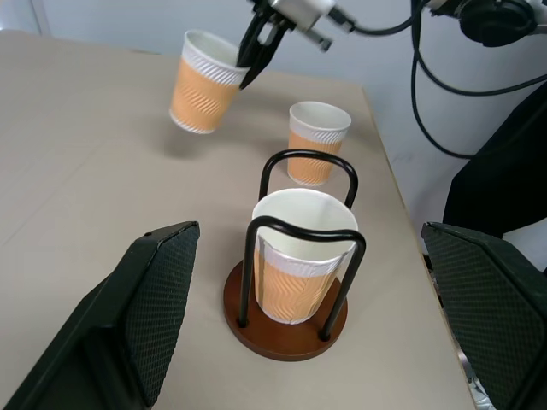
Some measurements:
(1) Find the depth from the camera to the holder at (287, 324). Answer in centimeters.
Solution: 26.7 centimeters
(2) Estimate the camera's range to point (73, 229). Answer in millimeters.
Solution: 322 millimeters
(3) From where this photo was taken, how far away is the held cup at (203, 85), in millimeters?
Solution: 335 millimeters
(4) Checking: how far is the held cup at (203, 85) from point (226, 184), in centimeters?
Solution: 11.2 centimeters
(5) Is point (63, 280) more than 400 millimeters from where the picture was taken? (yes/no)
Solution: no
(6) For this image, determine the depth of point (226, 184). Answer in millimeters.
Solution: 393 millimeters
